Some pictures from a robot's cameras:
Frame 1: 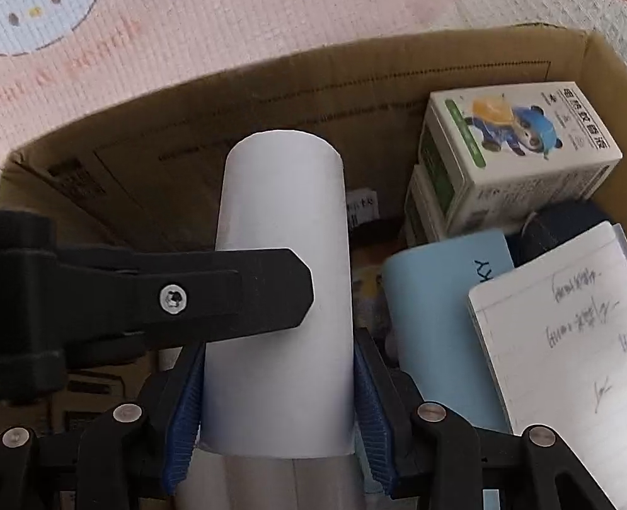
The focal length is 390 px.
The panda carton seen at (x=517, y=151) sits 4.9 inches from the camera.
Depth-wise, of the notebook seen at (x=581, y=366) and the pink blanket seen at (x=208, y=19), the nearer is the notebook.
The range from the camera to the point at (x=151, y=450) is 2.8 inches.
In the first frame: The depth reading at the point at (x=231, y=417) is 3.8 inches.
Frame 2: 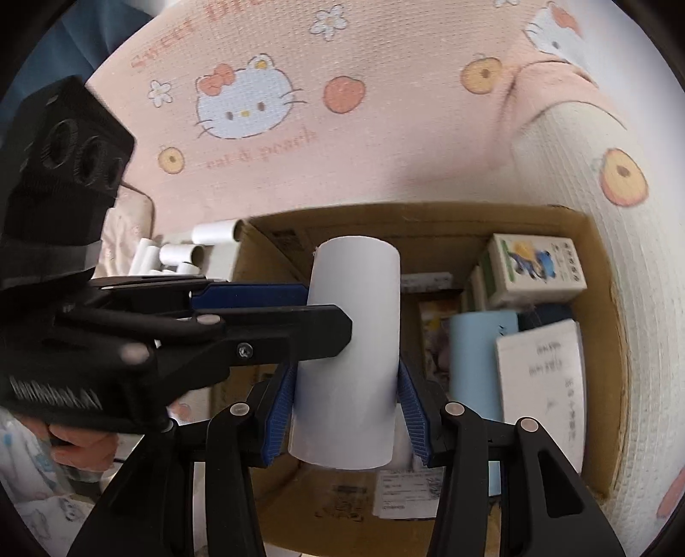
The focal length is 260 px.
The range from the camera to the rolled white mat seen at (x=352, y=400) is 3.6 inches.
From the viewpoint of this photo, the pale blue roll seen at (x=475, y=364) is 6.7 inches away.
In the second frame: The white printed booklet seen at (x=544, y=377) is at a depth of 5.5 inches.
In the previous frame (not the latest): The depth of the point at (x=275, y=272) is 3.7 inches.
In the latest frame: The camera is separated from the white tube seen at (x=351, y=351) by 3.8 inches.
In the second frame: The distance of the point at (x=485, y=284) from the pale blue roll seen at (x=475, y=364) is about 2.6 inches.
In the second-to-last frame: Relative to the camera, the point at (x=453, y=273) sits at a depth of 5.5 inches.
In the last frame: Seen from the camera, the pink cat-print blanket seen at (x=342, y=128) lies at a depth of 13.9 inches.
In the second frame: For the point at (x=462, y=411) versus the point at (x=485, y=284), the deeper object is the point at (x=485, y=284).
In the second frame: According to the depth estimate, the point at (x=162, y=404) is 1.5 inches from the camera.
